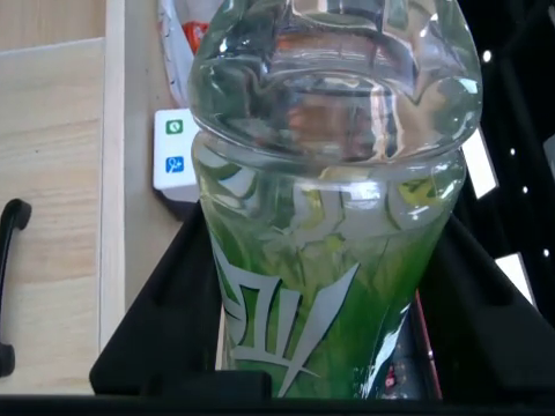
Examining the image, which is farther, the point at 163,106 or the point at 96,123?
the point at 163,106

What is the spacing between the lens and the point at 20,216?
1.024 ft

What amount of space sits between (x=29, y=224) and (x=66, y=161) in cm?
6.0

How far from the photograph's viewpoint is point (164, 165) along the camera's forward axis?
0.377 meters

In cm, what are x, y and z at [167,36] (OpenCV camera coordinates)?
(-13.7, -21.2, 47.3)

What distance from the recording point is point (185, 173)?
1.226 ft

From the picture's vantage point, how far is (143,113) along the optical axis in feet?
1.313

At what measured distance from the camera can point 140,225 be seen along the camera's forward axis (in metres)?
0.346

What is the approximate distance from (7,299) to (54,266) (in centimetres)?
4.2

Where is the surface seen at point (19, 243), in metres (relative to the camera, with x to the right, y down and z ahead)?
(-0.208, 0.029, 0.312)

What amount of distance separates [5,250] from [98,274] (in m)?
0.079

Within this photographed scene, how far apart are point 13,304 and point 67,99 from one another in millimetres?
182

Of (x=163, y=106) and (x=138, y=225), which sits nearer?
(x=138, y=225)

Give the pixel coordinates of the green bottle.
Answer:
[327, 231]

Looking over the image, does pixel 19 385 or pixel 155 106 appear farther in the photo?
pixel 155 106

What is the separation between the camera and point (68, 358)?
27.4cm

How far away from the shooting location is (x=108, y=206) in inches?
12.20

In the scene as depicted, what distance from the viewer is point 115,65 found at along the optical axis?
14.08 inches
